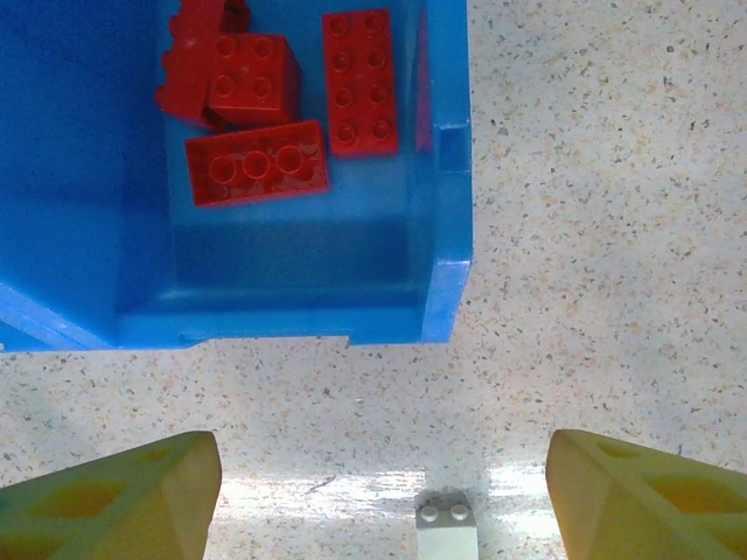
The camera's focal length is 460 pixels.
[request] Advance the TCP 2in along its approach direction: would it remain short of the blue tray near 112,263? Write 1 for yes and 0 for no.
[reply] 1
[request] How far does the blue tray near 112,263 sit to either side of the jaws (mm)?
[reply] 110mm left
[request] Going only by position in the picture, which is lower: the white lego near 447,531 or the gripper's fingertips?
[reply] The white lego near 447,531
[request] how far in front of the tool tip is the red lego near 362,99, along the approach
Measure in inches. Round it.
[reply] About 6in
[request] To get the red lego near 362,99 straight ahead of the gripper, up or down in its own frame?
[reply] Up
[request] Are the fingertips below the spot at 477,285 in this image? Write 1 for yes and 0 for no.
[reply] 1
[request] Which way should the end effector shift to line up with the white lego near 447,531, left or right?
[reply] Right
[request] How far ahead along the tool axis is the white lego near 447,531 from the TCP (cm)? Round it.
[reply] About 9cm
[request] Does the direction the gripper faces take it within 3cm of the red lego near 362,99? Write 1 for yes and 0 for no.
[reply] 0
